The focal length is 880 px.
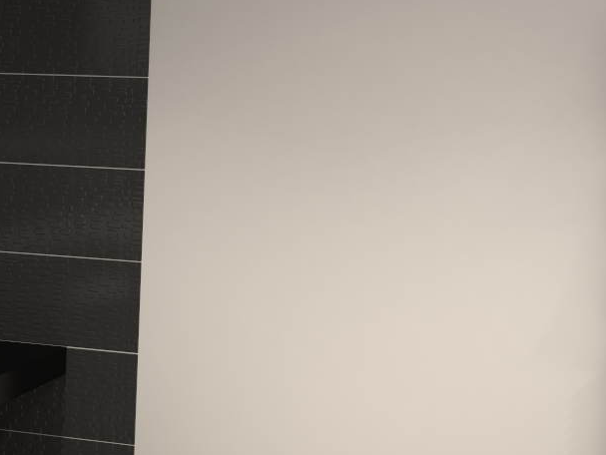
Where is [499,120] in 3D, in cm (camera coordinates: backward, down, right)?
(-242, -30, 55)

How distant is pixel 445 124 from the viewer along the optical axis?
2461 millimetres

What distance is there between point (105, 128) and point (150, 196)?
25 cm

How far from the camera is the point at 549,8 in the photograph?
236cm

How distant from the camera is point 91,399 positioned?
9.25 ft

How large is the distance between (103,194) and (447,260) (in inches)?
42.1

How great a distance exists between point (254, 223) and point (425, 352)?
24.6 inches

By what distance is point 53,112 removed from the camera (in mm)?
2770

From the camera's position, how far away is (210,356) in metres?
2.71

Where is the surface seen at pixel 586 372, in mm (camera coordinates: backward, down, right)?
(-2422, 397, 776)

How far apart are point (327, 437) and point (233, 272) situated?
553 mm

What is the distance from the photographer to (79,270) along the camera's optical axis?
2795 millimetres

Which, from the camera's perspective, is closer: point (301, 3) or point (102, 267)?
point (301, 3)

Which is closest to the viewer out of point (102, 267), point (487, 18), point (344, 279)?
point (487, 18)

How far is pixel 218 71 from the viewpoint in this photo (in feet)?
8.61

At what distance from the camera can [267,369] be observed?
2665 millimetres

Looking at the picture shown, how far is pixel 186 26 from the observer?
2.64m

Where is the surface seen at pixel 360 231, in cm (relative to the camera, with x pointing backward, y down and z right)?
(-255, 1, 17)

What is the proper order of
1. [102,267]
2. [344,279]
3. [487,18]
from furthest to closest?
[102,267] > [344,279] > [487,18]

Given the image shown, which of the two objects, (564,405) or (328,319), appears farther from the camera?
(328,319)

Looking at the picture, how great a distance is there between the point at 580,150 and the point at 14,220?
1.73m

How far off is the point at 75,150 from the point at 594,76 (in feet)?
5.12

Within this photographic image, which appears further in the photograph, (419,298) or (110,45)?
(110,45)
